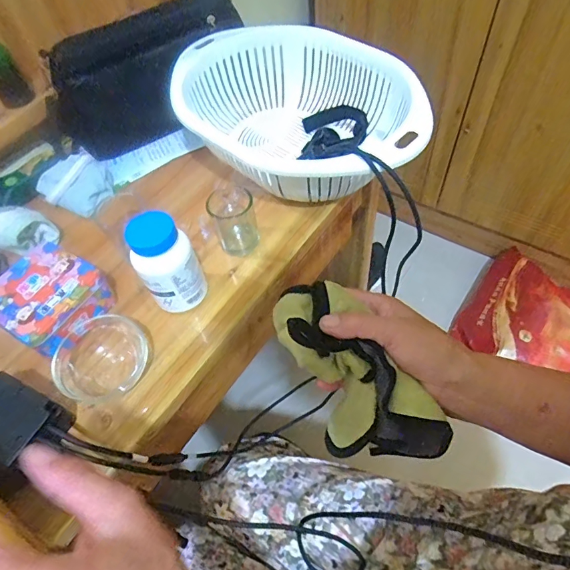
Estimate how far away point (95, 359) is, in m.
0.420
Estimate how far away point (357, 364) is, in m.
0.331
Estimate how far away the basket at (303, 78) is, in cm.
55.0
